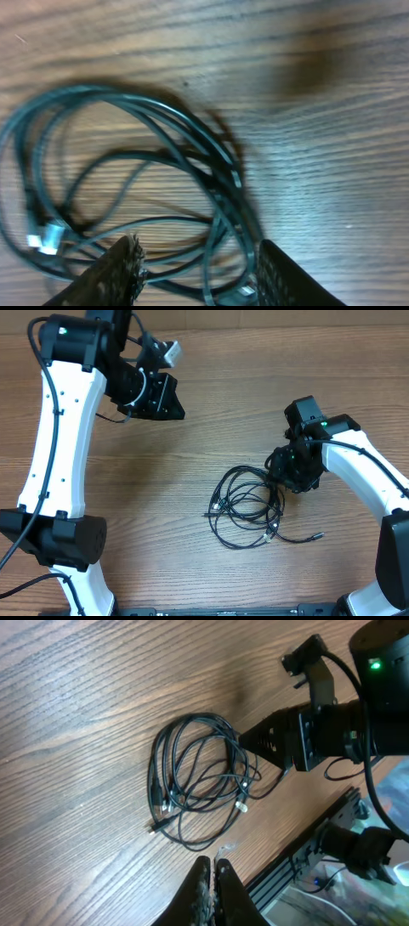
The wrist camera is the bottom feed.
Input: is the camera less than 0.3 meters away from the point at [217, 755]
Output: nope
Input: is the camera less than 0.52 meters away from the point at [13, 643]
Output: yep
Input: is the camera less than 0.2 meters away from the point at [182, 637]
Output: nope
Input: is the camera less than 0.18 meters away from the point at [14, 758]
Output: nope
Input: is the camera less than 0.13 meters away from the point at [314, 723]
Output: nope
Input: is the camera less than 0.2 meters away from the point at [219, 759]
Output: nope
